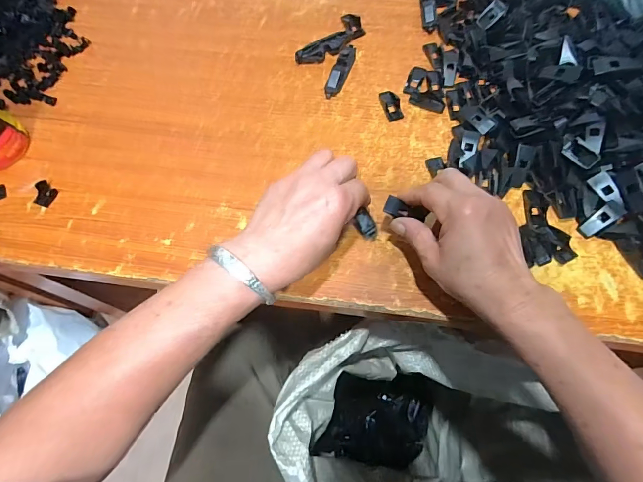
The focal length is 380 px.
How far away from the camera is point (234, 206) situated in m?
0.395

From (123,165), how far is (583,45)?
522 mm

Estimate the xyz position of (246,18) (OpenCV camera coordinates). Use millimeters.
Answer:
(-103, -305, 516)

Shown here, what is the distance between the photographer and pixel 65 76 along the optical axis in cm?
47.9

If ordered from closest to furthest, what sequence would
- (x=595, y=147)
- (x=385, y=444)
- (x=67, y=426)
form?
(x=67, y=426) < (x=595, y=147) < (x=385, y=444)

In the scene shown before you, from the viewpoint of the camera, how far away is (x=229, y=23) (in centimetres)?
51.2

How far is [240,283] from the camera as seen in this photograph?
0.899 ft

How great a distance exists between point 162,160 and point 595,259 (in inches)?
17.90

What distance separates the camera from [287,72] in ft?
1.542

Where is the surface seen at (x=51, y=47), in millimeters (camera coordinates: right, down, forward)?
(-354, -254, 494)

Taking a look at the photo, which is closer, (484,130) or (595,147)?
(595,147)

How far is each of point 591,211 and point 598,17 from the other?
28.3 centimetres

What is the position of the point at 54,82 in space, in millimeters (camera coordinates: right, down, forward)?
(-336, -200, 475)

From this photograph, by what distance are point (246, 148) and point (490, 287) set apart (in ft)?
0.960

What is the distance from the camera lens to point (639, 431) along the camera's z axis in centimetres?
22.9

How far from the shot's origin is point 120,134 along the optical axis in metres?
0.444

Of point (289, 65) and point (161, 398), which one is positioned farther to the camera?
point (289, 65)

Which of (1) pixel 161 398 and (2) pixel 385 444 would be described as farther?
(2) pixel 385 444

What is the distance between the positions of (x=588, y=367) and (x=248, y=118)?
39.8 centimetres

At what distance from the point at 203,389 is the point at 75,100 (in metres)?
0.389

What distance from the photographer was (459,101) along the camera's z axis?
43.4 cm

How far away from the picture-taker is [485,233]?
0.899ft

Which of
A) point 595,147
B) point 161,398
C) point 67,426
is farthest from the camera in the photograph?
point 595,147
